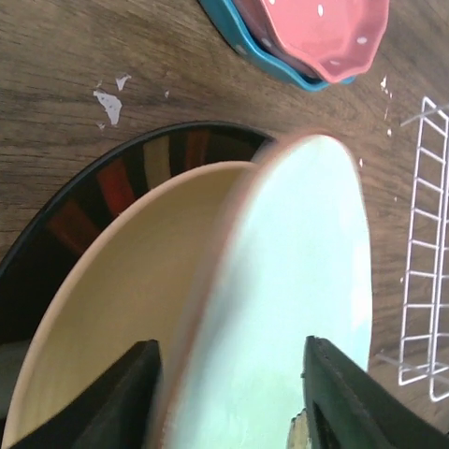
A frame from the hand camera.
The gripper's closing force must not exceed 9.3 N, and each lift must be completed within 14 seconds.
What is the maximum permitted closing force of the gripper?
9.3 N
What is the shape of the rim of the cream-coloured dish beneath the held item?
Rounded and curved
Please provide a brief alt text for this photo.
Gripper holding a pale plate above a wooden surface
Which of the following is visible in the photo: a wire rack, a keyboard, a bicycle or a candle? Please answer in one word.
Rack
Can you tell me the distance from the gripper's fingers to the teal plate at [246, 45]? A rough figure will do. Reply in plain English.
The distance separating the teal plate at [246, 45] from the fingertips is 166 mm.
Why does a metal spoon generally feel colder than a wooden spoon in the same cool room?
Metal conducts heat away from the hand more quickly than wood does.
